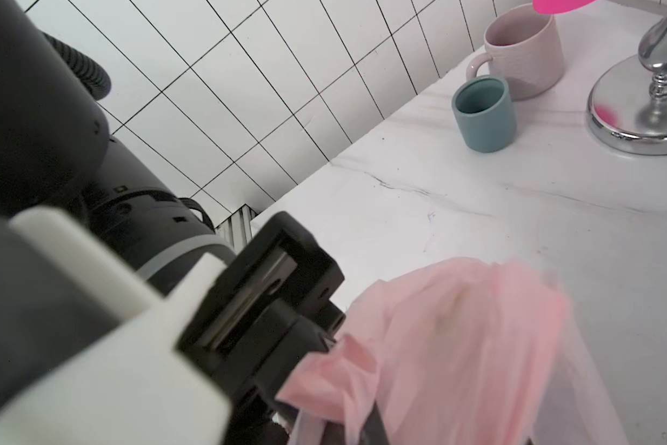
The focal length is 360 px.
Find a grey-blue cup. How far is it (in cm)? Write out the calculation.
Position in the image: (494, 110)
Opposite edges: (456, 120), (513, 108)
Apparent size = √((513 - 456)² + (120 - 108)²) = 58 px
Real size ≈ 7.4 cm
Depth = focal length · real size / apparent size = 360 · 7.4 / 58 = 45.9 cm
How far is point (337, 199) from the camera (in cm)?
62.7
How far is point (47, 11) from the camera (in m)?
0.467
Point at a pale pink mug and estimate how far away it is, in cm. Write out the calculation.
Position in the image: (523, 56)
Opposite edges: (484, 34), (562, 74)
Apparent size = √((562 - 484)² + (74 - 34)²) = 88 px
Real size ≈ 12.3 cm
Depth = focal length · real size / apparent size = 360 · 12.3 / 88 = 50.3 cm
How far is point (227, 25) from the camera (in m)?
0.548
